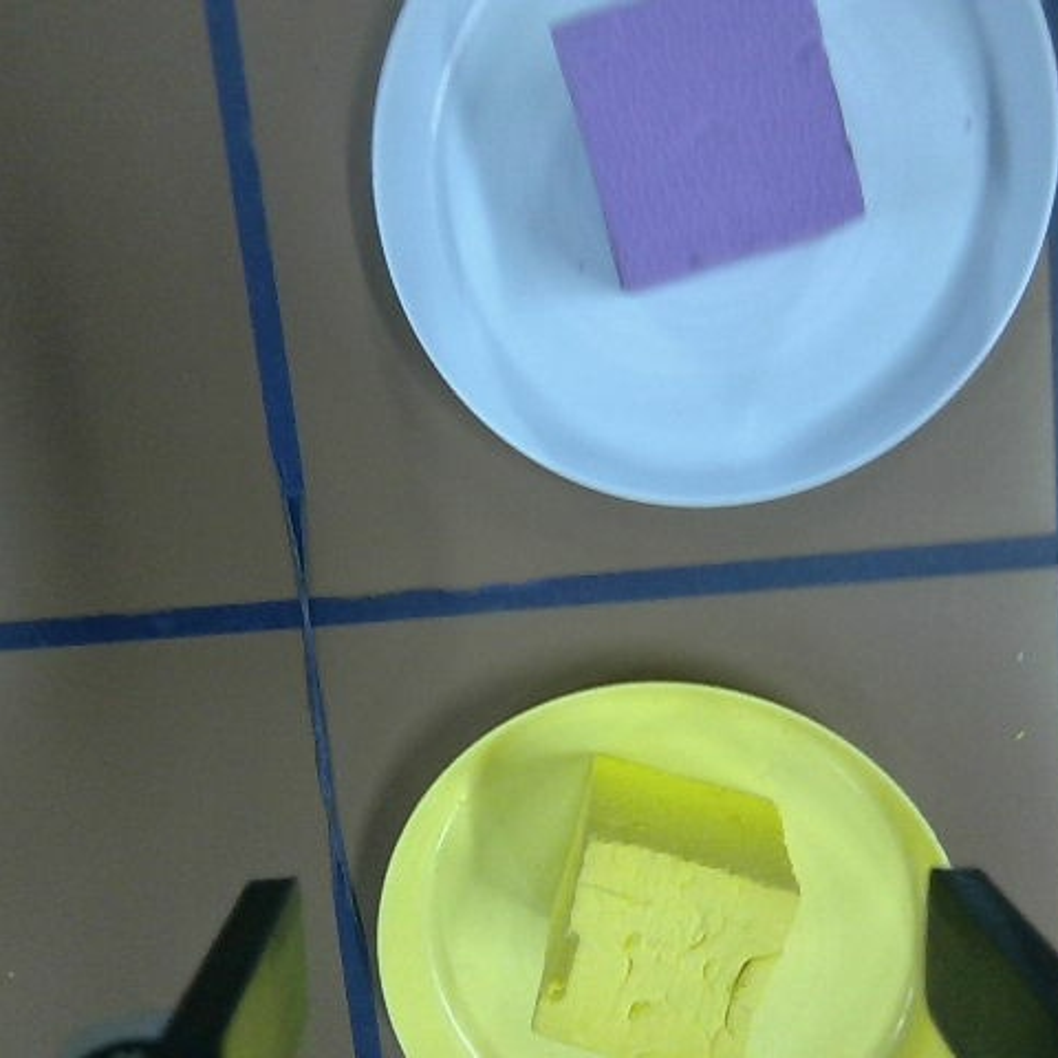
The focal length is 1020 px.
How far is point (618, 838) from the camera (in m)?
0.280
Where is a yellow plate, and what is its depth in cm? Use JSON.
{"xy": [461, 880], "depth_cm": 33.7}
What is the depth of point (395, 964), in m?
0.337
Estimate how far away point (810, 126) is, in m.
0.232
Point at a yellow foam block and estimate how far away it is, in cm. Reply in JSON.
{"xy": [668, 935], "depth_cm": 27.4}
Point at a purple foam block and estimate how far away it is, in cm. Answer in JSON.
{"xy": [710, 139], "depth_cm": 23.5}
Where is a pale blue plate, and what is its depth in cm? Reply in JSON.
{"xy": [486, 355], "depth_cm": 30.8}
